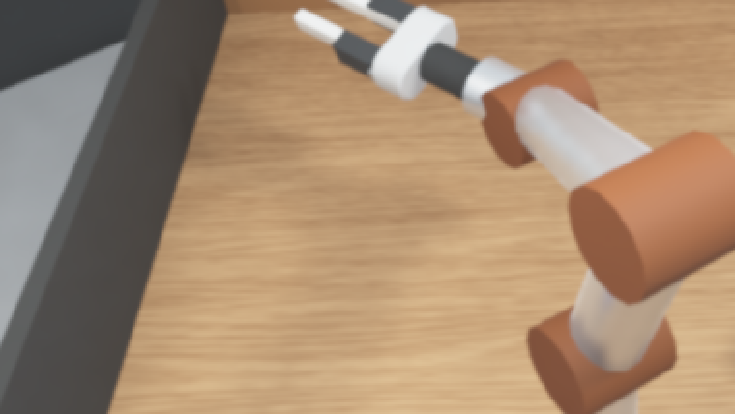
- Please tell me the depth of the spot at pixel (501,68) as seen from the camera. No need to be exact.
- 1045 mm
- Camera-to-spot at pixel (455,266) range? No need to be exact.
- 1188 mm
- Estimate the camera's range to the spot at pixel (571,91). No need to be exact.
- 1008 mm
